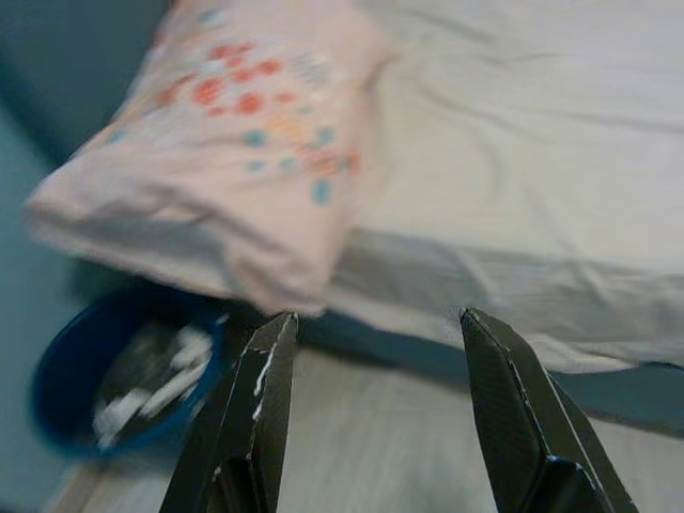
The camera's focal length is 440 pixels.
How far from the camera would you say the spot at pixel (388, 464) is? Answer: Around 861 mm.
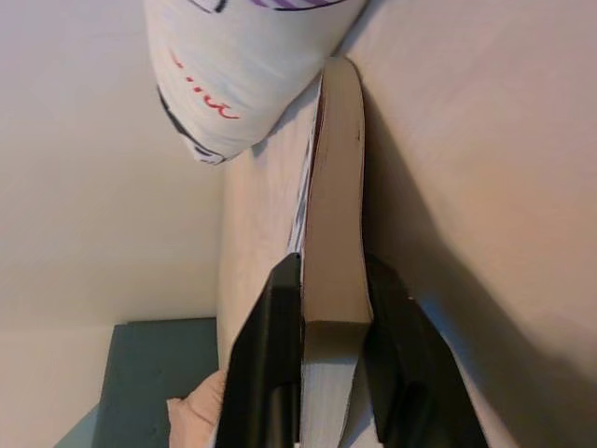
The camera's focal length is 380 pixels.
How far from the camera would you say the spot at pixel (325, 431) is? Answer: Around 108 mm.
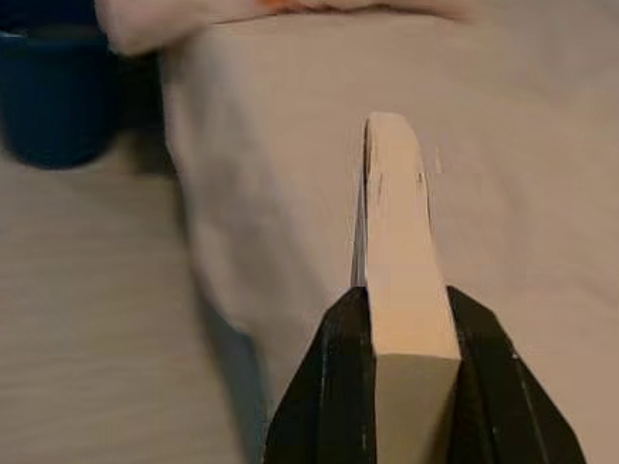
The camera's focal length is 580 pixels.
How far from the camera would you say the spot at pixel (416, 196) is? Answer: Around 120 mm.
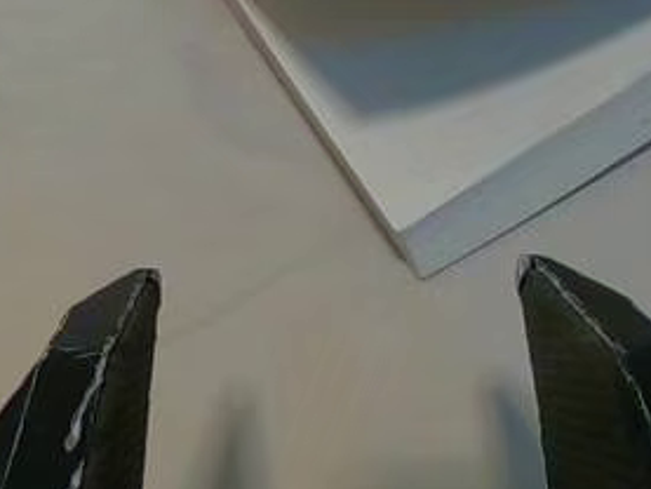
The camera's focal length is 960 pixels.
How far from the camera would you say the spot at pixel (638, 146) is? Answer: Around 195 mm.
